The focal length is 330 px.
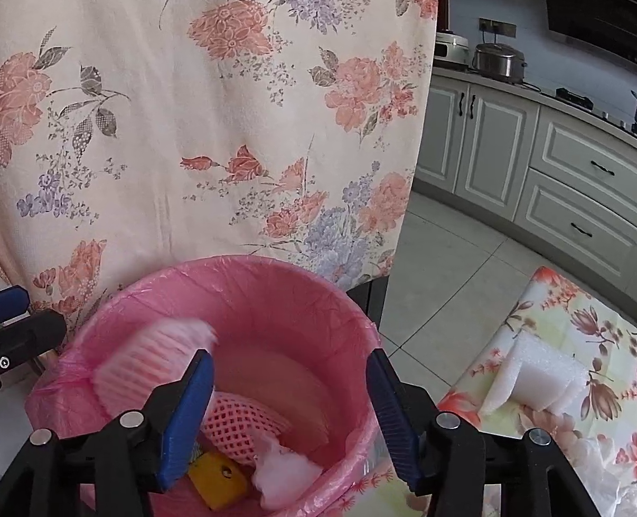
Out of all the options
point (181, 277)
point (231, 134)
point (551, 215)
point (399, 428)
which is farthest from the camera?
point (551, 215)

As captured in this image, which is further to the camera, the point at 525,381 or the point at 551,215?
the point at 551,215

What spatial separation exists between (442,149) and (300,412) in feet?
5.543

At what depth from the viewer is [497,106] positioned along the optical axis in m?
1.288

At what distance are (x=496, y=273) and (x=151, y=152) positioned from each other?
56.61 inches

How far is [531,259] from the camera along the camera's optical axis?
1408 mm

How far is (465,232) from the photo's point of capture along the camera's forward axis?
5.193 ft

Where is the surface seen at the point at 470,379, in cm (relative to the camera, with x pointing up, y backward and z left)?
(-10.9, -26.4, -14.3)

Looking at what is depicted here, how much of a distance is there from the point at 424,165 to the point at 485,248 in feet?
2.020

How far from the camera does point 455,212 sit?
1747mm

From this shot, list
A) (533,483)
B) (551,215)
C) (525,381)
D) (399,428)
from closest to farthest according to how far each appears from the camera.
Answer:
(533,483)
(399,428)
(525,381)
(551,215)

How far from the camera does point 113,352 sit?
9.05 inches

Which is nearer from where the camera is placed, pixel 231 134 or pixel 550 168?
pixel 231 134

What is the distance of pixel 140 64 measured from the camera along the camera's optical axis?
0.229 m

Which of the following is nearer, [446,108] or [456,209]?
[446,108]

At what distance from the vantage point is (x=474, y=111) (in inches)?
55.00

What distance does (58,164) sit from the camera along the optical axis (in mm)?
204

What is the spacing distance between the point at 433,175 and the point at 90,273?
71.99 inches

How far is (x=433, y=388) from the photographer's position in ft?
2.952

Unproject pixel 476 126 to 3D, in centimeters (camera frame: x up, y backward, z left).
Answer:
(67.6, -143.2, -81.4)

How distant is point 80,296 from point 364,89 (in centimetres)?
43.6

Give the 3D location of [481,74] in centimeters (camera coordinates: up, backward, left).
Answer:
(97.4, -136.4, -88.0)

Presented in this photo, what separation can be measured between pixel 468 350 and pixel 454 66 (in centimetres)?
151.2
